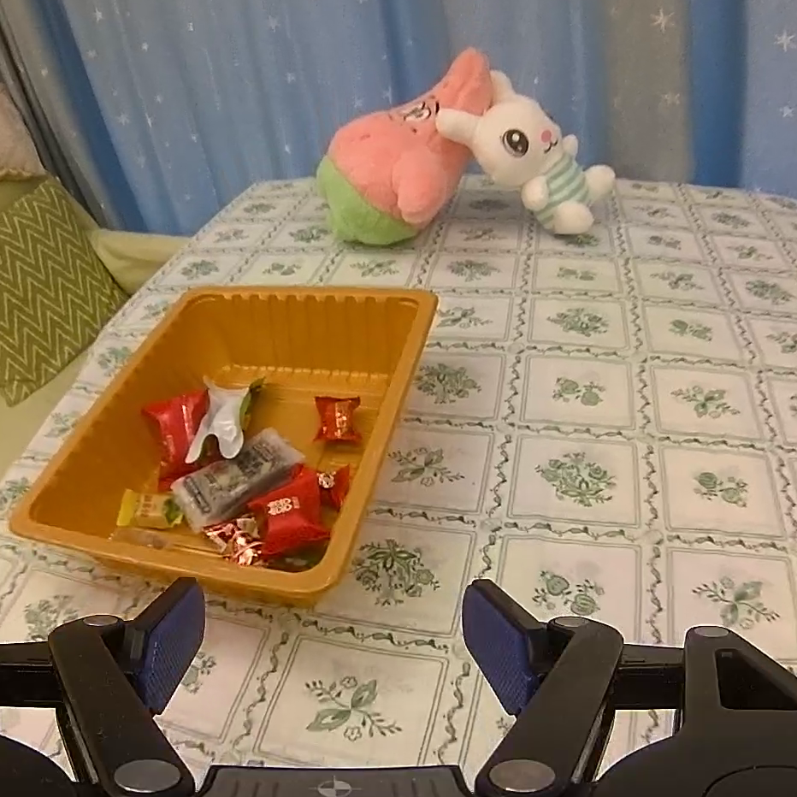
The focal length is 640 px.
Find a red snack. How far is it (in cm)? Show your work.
Pixel: (290, 509)
Opposite edges: (262, 518), (320, 502)
Span in pixels = sqrt((320 - 262)^2 + (518 - 502)^2) = 60 px
True span: about 3.7 cm
Depth = focal length * true span / span in pixels = 640 * 3.7 / 60 = 39.5 cm
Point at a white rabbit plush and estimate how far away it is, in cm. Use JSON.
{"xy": [517, 145], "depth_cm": 57.3}
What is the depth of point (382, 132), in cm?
60.3
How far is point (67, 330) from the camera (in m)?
1.25
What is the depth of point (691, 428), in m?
0.40
